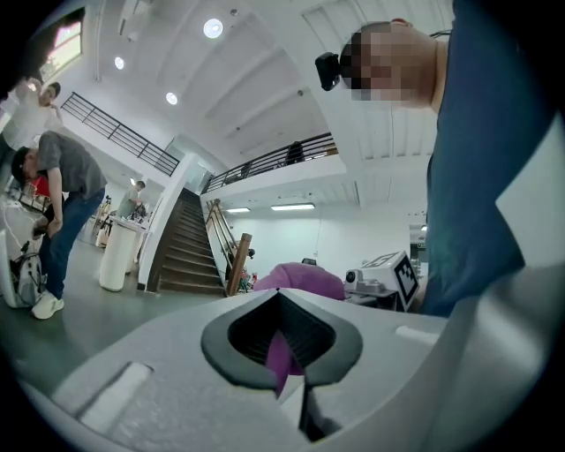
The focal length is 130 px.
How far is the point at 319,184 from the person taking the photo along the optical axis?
2.31 meters

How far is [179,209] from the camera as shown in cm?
153.9

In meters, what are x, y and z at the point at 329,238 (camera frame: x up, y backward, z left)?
(-0.334, -2.933, -1.097)

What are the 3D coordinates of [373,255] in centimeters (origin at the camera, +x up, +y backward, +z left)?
(-62.1, -229.5, -182.0)

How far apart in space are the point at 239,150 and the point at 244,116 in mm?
1935

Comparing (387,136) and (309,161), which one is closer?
(387,136)

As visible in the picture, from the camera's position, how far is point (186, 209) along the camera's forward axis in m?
3.63

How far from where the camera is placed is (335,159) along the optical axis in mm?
2013

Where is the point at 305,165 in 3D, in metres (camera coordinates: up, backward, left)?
(1.100, -2.354, -0.436)

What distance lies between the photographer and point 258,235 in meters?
4.11

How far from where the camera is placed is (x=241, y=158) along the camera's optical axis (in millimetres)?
6335

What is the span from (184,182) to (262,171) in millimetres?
2286

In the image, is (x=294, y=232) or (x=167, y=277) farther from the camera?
(x=294, y=232)

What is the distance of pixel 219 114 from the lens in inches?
167.23

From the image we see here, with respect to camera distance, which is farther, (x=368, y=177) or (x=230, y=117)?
(x=230, y=117)

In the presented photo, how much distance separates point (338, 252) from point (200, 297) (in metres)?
2.73

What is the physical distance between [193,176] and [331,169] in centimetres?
619.5

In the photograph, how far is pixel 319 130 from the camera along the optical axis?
14.090ft

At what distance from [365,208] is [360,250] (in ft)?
3.14

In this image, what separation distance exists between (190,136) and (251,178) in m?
4.25

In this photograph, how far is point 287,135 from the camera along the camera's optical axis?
16.025ft

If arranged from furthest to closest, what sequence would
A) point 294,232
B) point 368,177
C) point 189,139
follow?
point 189,139 > point 294,232 > point 368,177

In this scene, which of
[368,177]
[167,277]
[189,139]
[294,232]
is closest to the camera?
[167,277]
